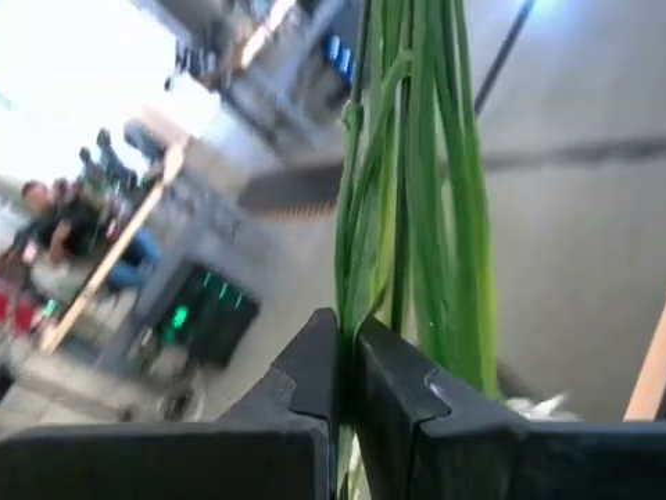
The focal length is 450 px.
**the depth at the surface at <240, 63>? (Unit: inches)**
129.2

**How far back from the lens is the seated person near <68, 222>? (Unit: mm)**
2545

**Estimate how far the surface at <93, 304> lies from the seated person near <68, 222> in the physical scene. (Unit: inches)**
20.2

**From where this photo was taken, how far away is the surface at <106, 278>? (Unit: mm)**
2409

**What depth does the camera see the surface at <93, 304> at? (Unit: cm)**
250.0

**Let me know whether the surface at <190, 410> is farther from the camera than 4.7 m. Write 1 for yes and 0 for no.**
0

